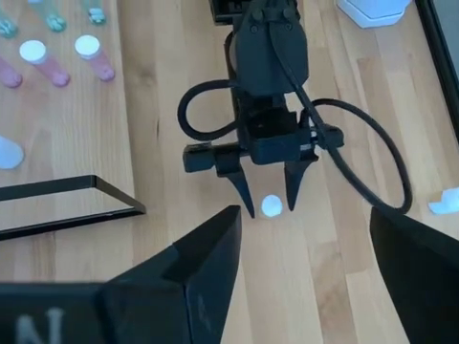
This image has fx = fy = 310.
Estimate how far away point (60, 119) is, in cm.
39.0
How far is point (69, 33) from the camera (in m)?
0.42
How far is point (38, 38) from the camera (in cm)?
41.2
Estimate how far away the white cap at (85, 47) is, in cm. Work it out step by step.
Real size ≈ 2.7 cm
Edge pixels: (75, 47), (99, 47)
Size in the image = 99 − 75 = 24 px
Depth = focal length × real size / size in the image = 310 × 2.7 / 24 = 34.9 cm
